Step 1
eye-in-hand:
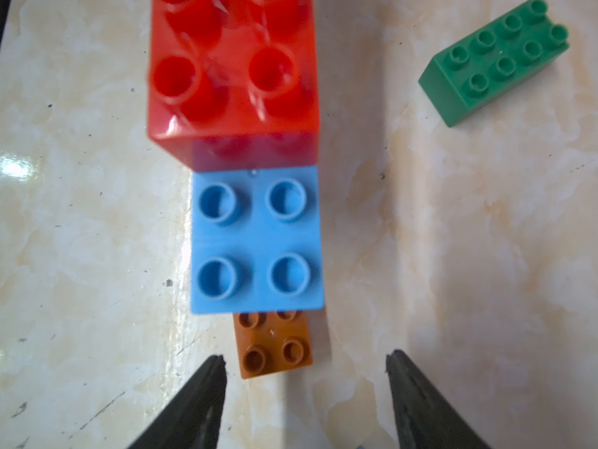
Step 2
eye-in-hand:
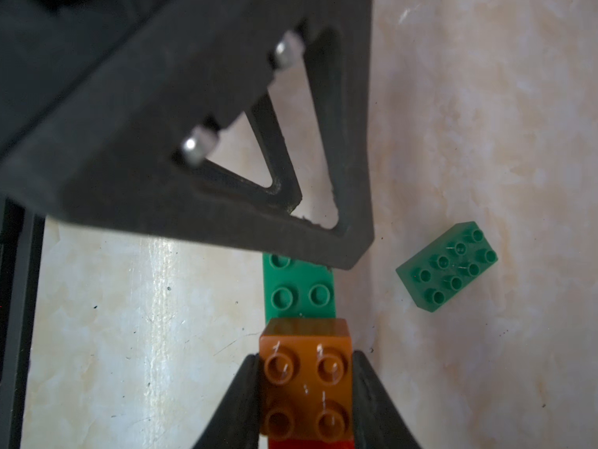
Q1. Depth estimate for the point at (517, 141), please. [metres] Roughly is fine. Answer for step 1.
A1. It's about 0.14 meters away.

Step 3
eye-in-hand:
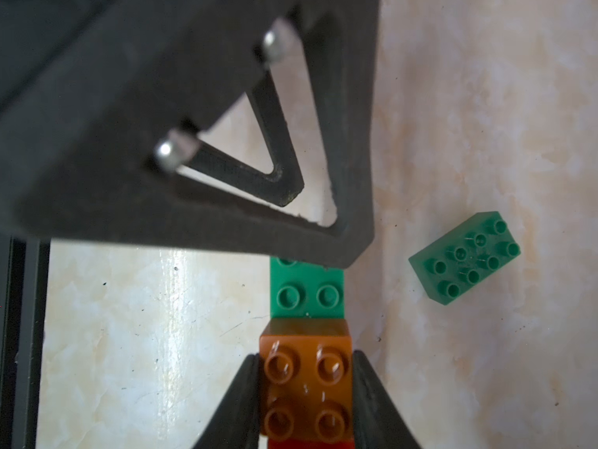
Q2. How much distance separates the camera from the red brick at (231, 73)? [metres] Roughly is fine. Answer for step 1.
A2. The red brick at (231, 73) sits about 0.06 meters away.

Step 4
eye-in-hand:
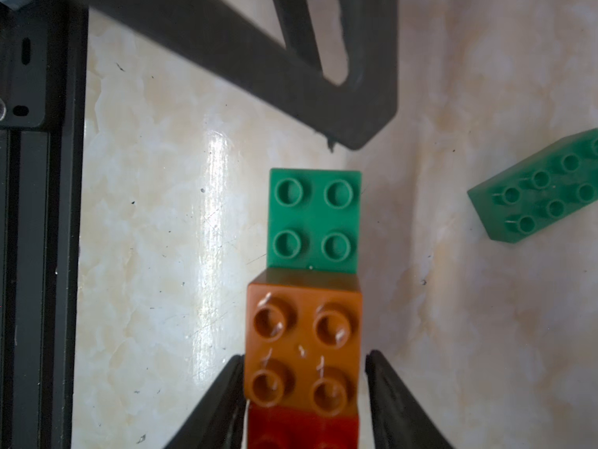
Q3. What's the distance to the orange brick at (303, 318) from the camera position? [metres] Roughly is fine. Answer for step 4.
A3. It's about 0.07 meters away.

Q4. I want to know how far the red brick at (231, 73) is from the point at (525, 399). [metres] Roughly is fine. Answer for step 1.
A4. Around 0.18 meters.

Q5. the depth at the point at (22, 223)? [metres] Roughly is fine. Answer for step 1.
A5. It's about 0.15 meters away.

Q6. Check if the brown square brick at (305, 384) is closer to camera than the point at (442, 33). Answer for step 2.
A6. Yes

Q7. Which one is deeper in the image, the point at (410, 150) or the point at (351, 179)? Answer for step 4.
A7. The point at (410, 150) is further away.

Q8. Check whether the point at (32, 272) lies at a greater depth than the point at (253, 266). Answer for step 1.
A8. Yes

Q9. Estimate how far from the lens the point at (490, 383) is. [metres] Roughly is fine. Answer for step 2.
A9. It's about 0.20 meters away.

